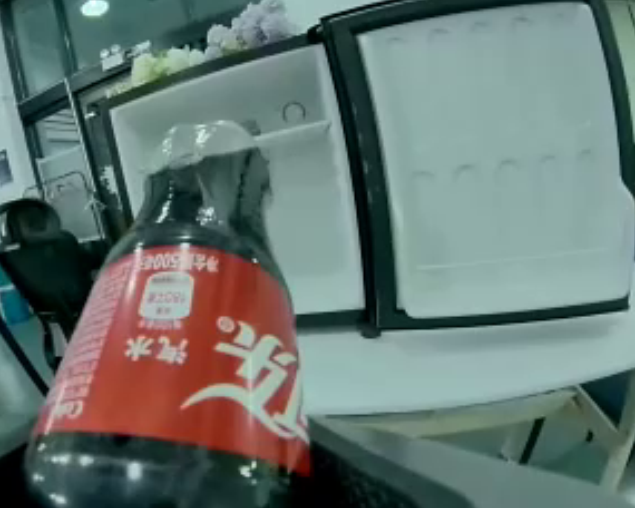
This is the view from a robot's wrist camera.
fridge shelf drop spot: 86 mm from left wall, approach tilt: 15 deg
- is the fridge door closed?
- no, the fridge door is open.
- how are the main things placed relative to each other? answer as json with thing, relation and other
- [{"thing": "fridge", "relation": "on", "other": "white table"}, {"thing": "flowers", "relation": "on top of", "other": "fridge"}, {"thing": "bottle", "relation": "in front of", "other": "fridge"}]
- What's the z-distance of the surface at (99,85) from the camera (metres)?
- Roughly 2.88 m from the viewpoint.
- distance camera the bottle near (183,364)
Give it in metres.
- Roughly 0.07 m.
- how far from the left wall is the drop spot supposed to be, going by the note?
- 86 mm
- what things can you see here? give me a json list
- ["bottle with a red label", "open mini fridge", "white table", "black office chair", "flowers", "ceiling light"]
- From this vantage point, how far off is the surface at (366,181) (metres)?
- The camera is 0.48 m from the surface at (366,181).
